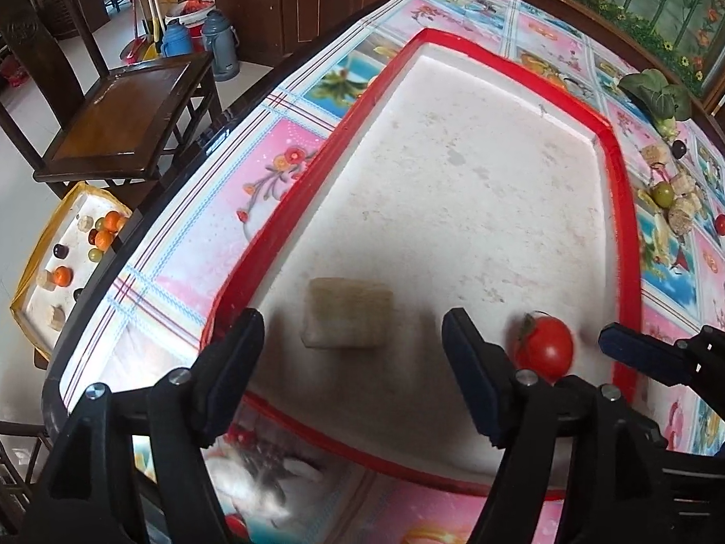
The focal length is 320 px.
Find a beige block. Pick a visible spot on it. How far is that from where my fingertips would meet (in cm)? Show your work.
Where the fingertips would meet: at (351, 312), depth ~ 13.1 cm
Beige block: at (349, 314), depth ~ 11.6 cm
Ahead = object depth - fingertip depth = 11.6 - 13.1 = -1.5 cm
Right of the fingertips ~ -0.1 cm
Down from the fingertips ~ -0.3 cm
Straight-line distance = sqrt(ahead**2 + right**2 + down**2) = sqrt((-1.5)**2 + (-0.1)**2 + (-0.3)**2) = 1.5 cm
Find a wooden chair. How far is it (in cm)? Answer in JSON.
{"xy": [119, 117], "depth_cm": 54.9}
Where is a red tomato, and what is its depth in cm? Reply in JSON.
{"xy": [544, 346], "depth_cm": 11.2}
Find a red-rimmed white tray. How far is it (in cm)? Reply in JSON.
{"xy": [618, 204], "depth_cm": 17.4}
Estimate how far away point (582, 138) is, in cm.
22.9
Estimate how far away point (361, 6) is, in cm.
113.0
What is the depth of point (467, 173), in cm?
18.7
